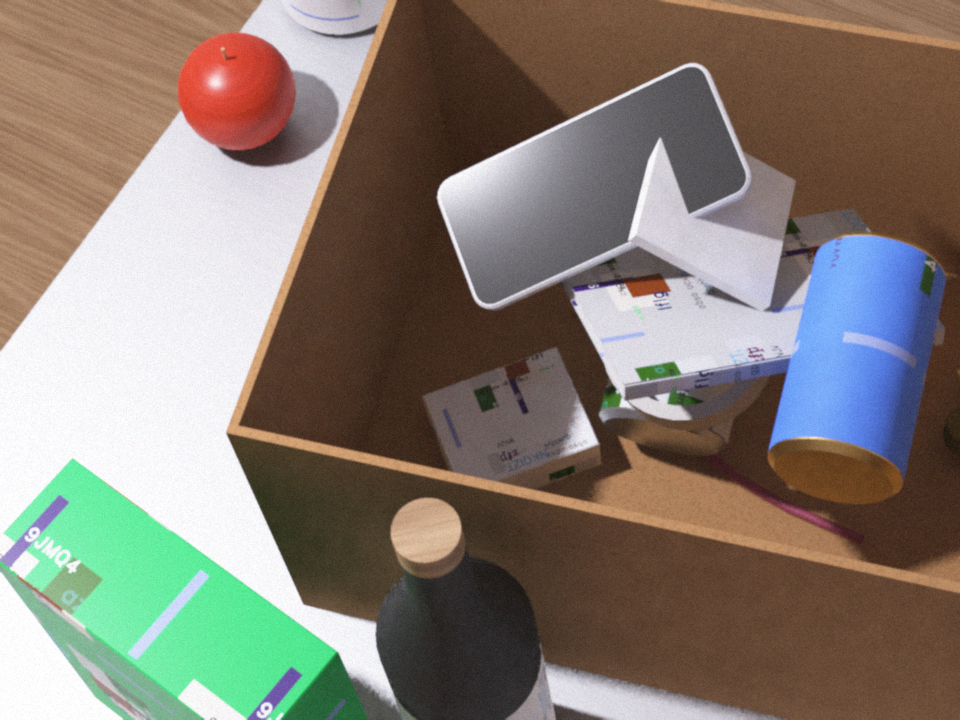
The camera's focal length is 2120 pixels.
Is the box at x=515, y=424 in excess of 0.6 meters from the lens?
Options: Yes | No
Yes
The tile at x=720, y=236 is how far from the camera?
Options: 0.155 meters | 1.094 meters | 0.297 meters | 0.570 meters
1.094 meters
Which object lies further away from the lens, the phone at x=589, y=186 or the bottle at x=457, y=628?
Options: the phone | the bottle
the phone
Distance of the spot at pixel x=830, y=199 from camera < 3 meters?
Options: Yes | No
Yes
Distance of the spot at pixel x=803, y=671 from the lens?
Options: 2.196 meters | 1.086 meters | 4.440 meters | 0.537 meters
1.086 meters
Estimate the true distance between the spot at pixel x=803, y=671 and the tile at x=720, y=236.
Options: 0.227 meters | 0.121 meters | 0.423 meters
0.227 meters
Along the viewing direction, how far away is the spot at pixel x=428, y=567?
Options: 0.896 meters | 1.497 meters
0.896 meters
